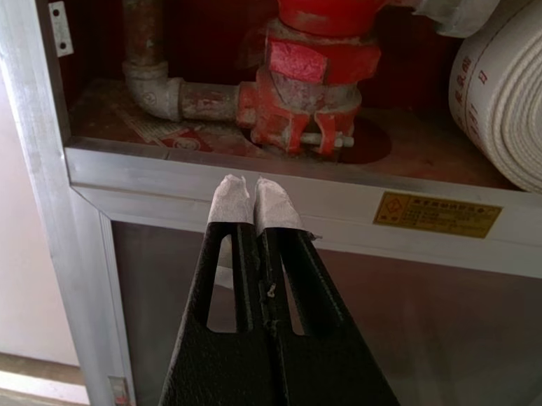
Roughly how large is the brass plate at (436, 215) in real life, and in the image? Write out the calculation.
Real size: about 9.4 cm
Edges: (378, 207), (494, 223)
Apparent size = sqrt((494 - 378)^2 + (223 - 207)^2) = 117 px
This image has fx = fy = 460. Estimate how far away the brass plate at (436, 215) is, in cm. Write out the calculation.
Distance from the camera = focal length * real size / apparent size = 460 * 9.4 / 117 = 37.0 cm
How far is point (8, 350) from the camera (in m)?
1.085
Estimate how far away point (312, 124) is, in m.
0.392
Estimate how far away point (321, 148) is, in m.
0.384
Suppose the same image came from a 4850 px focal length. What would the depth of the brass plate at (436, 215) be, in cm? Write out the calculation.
Distance from the camera = focal length * real size / apparent size = 4850 * 9.4 / 117 = 389.7 cm
